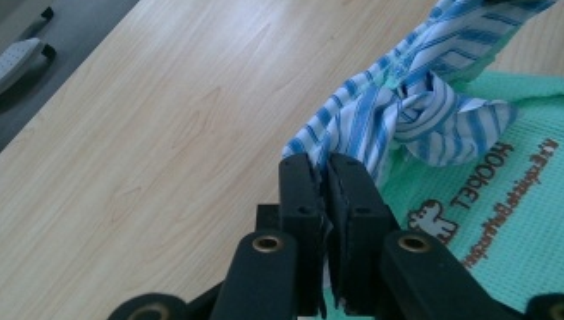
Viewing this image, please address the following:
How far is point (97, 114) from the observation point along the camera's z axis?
0.335 m

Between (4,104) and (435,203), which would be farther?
(4,104)

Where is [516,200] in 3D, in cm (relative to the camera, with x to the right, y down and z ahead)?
(11.6, 2.0, 18.4)

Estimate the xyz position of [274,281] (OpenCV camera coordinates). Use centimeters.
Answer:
(-0.1, 2.0, 6.1)

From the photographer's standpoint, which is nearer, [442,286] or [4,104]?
[442,286]

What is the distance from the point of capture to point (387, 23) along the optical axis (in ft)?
0.878

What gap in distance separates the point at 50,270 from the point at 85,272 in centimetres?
3.3

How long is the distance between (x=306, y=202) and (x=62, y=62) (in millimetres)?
1645

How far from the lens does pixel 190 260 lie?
23.0cm

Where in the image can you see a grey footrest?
(6, 64)

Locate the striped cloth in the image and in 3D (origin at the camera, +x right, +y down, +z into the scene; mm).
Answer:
(420, 104), at (42, -17, 114)

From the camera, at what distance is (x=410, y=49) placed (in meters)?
0.125

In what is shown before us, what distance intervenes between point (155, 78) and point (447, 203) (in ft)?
0.851

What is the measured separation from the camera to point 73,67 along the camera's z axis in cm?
138.9

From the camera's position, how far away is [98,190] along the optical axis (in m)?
0.288

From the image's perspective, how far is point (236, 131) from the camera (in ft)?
0.877

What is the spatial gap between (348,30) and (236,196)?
5.85 inches

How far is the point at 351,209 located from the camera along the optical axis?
3.03 inches

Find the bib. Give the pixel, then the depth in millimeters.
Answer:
[549, 215], 176 millimeters

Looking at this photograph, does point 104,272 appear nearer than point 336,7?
Yes
